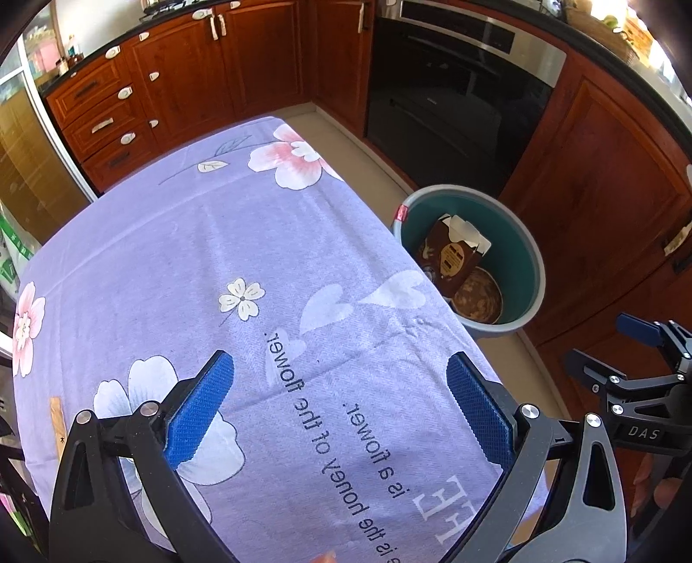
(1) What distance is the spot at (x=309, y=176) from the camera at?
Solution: 11.5in
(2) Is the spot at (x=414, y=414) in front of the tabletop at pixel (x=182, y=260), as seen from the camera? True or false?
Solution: true
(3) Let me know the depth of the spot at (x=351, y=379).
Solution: 7.4in
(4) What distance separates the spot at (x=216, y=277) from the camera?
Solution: 8.9in
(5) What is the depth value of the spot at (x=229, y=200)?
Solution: 10.8in
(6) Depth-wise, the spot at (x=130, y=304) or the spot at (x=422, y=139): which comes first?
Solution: the spot at (x=130, y=304)
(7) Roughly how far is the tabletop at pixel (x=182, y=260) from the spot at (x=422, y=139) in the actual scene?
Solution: 29.3in
